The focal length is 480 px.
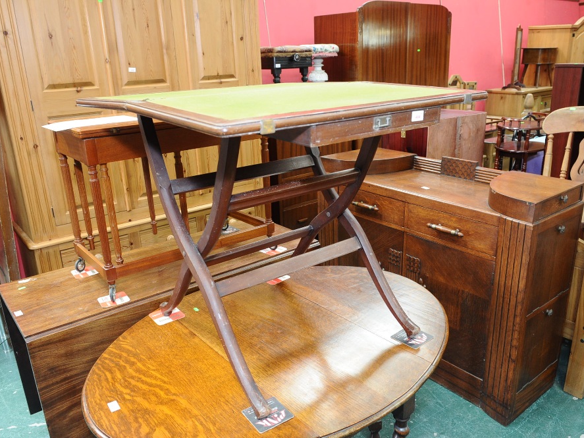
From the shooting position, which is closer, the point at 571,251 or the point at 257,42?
the point at 571,251

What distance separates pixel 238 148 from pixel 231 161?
0.04 metres

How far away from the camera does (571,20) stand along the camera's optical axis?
8388mm

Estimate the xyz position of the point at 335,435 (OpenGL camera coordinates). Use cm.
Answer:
(10, -48, -105)

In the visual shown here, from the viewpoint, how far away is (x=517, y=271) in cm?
179

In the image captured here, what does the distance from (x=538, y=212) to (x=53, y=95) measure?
7.40ft

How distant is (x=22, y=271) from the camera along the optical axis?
2806 mm

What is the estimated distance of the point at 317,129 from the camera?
97 cm

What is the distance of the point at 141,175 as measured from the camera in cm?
276

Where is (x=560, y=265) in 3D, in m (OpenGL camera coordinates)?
(1.11, -0.19, -1.95)

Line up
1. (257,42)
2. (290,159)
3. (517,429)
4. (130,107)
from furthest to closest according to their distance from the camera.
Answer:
(257,42) → (517,429) → (290,159) → (130,107)

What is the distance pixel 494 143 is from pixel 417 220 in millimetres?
3592

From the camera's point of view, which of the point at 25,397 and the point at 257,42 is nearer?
the point at 25,397

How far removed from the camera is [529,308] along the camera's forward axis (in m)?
1.85

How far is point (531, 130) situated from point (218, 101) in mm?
3987

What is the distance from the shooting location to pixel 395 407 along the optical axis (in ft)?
3.74

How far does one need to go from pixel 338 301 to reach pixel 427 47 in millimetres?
3076

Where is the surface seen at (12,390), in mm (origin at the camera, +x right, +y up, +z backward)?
(-1317, -811, -2274)

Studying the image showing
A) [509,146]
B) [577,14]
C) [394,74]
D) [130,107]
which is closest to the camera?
[130,107]

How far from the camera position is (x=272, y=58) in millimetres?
3271

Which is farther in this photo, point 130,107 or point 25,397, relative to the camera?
point 25,397

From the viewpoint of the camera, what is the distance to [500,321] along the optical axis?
6.20 ft

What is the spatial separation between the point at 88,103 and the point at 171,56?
4.38 ft
